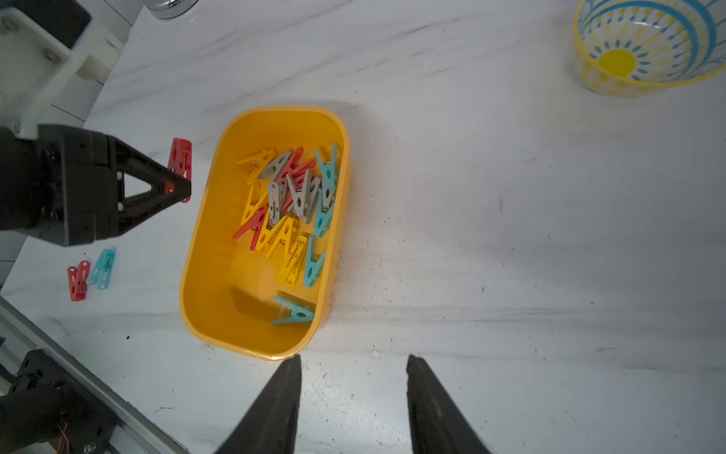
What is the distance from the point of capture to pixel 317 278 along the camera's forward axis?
0.30 metres

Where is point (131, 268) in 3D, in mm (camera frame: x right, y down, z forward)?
(-334, 57, 378)

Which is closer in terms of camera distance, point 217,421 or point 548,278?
point 548,278

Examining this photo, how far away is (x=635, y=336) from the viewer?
22.5 centimetres

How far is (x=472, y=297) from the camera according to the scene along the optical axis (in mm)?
263

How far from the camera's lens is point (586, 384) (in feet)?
0.74

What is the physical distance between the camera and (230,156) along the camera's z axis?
316 millimetres

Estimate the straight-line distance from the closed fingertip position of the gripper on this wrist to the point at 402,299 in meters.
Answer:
0.19

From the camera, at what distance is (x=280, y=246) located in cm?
32.2

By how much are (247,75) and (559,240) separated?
1.543ft

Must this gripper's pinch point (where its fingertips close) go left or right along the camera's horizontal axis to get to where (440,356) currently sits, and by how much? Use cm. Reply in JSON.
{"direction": "right", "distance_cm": 8.6}

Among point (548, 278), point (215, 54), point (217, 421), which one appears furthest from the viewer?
point (215, 54)

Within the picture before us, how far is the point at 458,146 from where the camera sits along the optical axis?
300 mm

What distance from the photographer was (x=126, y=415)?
32.8 cm

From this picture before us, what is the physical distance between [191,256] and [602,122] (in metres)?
0.46

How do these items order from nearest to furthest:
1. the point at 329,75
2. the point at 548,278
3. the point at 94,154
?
the point at 94,154 → the point at 548,278 → the point at 329,75

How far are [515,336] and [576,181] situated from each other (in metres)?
0.16

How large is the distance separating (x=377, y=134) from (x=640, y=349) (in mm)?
325

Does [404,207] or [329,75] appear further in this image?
[329,75]

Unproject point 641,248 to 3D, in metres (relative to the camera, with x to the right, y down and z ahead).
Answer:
(0.269, 0.019, 0.238)

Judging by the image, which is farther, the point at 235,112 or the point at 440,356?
the point at 235,112

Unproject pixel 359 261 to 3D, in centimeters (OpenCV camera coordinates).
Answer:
(0.5, 3.7, 29.9)

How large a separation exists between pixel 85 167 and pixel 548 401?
1.321 ft

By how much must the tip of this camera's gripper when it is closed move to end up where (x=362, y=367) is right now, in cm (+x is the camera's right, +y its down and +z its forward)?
(0.7, 9.0, 17.8)

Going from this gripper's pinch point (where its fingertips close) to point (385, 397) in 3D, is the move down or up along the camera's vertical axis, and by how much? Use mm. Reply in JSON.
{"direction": "down", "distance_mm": 113}

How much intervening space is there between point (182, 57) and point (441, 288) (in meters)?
0.56

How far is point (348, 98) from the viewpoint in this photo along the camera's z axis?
13.82 inches
